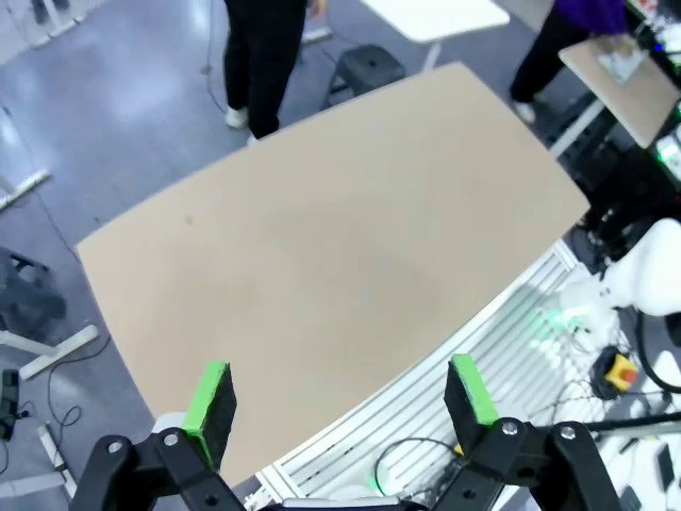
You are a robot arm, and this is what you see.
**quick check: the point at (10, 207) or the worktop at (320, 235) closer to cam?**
the worktop at (320, 235)

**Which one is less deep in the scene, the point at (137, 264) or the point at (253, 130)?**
the point at (137, 264)

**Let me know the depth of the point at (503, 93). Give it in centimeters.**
~233 centimetres

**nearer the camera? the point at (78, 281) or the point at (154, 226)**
the point at (154, 226)

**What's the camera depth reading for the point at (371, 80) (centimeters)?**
~160 centimetres

